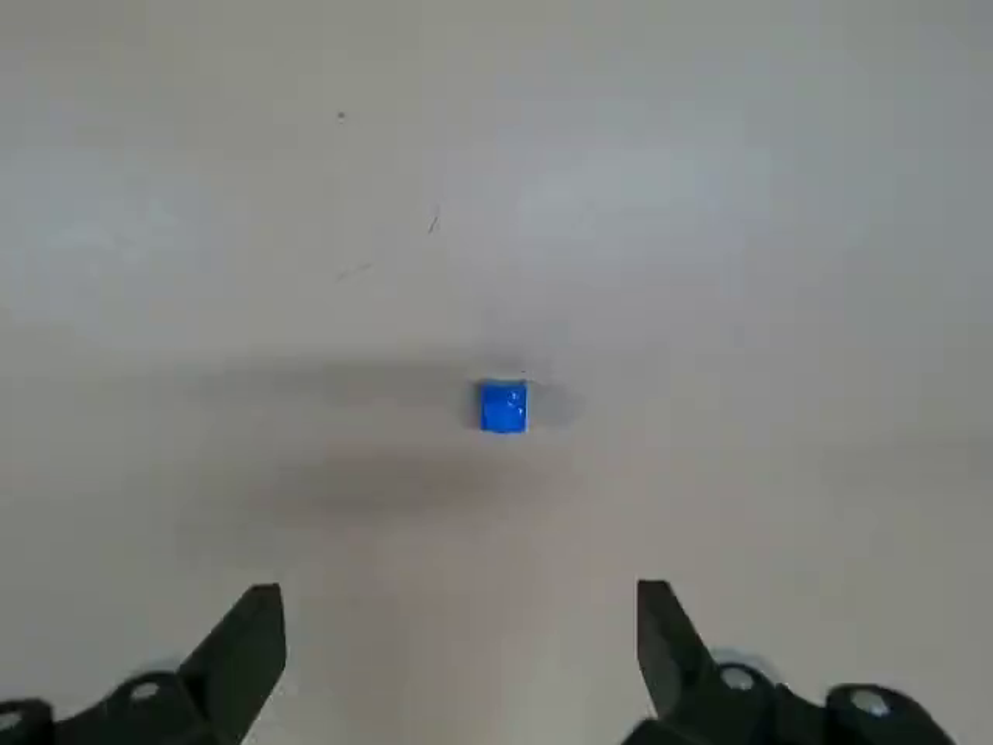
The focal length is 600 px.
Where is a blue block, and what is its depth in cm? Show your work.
Location: (501, 396)
Edge pixels: (503, 381), (503, 432)
Apparent size = 432 − 381 = 51 px
Real size ≈ 3.6 cm
Depth = focal length × real size ÷ apparent size = 600 × 3.6 ÷ 51 = 42.4 cm
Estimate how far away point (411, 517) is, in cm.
46.1
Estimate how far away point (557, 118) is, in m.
0.415
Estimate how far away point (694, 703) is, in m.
0.091
